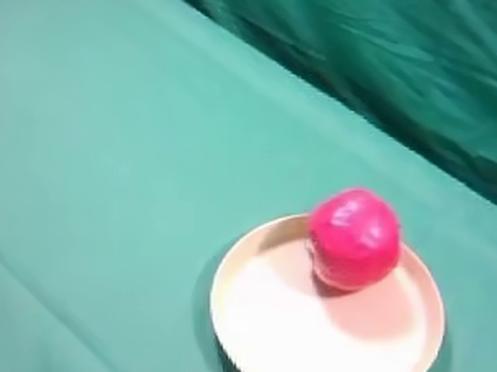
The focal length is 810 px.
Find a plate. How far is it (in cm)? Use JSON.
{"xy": [293, 333], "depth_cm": 64.6}
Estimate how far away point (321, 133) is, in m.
0.798
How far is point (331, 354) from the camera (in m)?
0.636
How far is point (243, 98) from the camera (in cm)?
82.5
